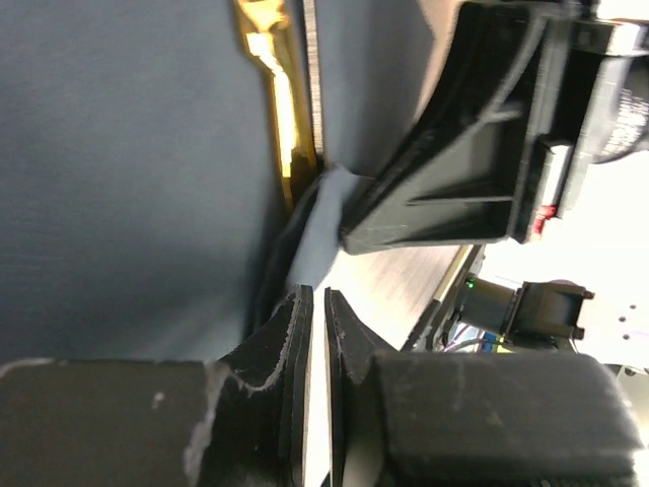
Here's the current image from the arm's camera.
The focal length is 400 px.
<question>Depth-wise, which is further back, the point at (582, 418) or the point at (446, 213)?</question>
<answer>the point at (446, 213)</answer>
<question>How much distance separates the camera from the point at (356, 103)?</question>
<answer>18.2 centimetres</answer>
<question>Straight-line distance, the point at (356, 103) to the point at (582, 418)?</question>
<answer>17.0 centimetres</answer>
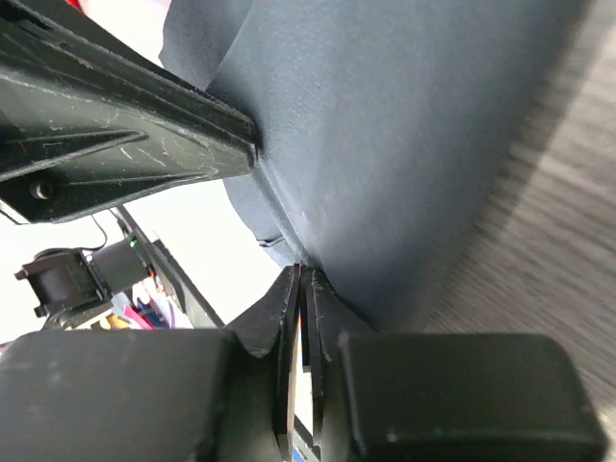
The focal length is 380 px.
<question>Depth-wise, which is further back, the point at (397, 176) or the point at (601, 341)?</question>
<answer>the point at (397, 176)</answer>
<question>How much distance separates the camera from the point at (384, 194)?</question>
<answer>9.9 centimetres</answer>
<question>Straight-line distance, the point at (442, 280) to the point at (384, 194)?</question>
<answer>2.7 centimetres</answer>
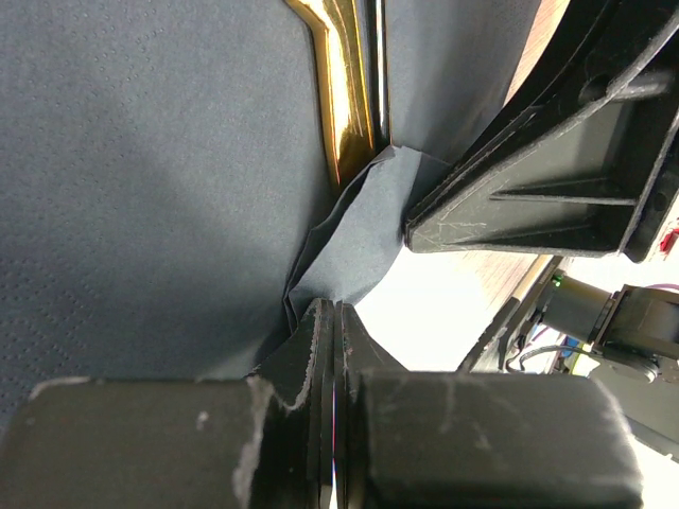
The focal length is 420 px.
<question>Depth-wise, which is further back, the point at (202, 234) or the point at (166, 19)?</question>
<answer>the point at (202, 234)</answer>
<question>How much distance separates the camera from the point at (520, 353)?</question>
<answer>48.7 centimetres</answer>
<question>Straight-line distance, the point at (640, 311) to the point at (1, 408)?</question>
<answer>47.7 centimetres</answer>
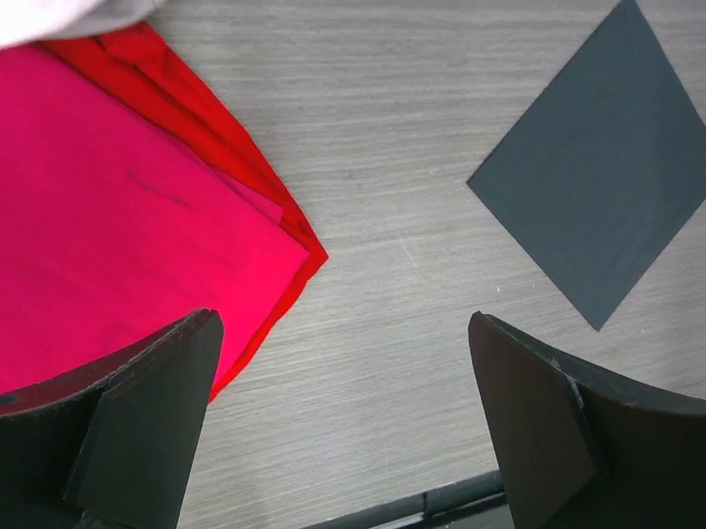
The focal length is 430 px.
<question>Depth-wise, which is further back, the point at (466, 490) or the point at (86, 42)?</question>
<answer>the point at (466, 490)</answer>
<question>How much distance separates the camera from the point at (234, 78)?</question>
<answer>26.3 centimetres</answer>
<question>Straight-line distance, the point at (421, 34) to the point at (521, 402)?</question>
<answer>26.7 centimetres</answer>
